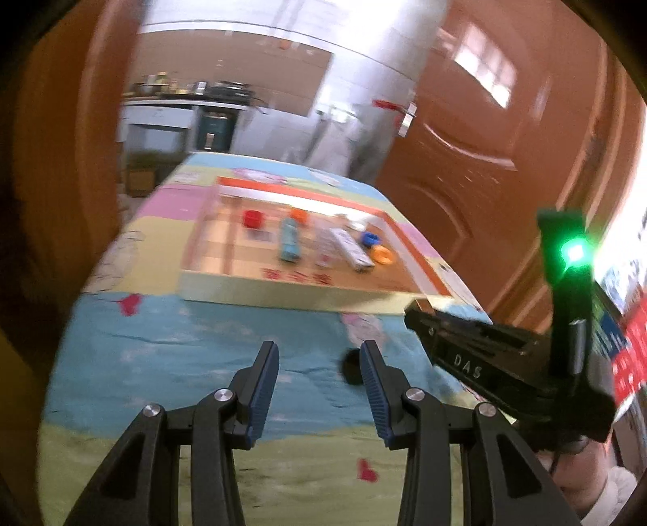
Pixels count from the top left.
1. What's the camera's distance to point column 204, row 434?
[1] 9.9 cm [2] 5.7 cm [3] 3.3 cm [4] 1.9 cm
2
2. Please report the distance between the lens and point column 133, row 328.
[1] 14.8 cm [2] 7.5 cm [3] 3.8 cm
1
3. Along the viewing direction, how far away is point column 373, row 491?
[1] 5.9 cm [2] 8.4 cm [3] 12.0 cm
3
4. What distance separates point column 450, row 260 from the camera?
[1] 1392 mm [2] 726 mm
2
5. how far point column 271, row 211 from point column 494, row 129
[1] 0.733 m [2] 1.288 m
1
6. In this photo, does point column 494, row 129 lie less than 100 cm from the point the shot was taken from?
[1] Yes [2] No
1
